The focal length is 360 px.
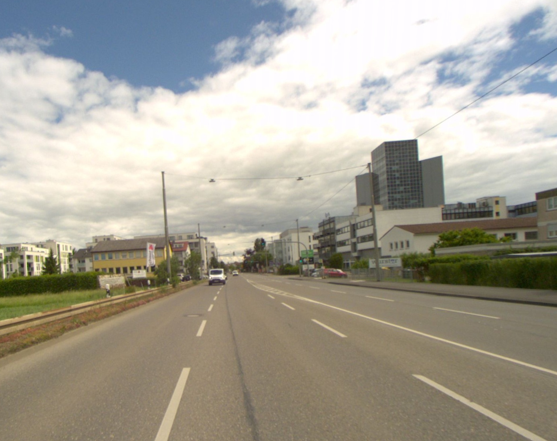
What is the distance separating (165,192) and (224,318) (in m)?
21.2

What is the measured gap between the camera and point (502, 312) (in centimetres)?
1365

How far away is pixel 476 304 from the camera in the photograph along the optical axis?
16217 mm

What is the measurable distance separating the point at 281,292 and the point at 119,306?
13.7 meters

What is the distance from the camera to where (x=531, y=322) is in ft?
37.1

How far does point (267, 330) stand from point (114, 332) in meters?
4.45

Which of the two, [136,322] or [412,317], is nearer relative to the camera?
[136,322]

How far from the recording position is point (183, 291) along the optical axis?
3000cm

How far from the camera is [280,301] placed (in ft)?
60.8

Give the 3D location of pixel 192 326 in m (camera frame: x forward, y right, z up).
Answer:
(10.70, -2.70, -3.25)

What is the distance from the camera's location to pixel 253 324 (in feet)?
36.7

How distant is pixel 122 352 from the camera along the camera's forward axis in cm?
702

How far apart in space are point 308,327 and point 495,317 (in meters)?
5.96

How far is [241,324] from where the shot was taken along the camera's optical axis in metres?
11.2

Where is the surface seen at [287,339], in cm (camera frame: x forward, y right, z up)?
(859, 15, -283)

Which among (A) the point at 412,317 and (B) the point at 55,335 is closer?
(B) the point at 55,335

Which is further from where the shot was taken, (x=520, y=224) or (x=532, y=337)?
(x=520, y=224)

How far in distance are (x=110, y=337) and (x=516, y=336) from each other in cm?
975

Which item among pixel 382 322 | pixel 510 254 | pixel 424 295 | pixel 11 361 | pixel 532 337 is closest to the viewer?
pixel 11 361

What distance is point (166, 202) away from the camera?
1227 inches

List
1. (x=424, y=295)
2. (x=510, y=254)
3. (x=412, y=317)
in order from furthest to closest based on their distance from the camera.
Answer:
(x=510, y=254) → (x=424, y=295) → (x=412, y=317)

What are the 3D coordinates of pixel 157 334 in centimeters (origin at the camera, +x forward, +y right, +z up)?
(910, -330, -305)

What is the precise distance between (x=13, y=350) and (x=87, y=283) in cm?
5416
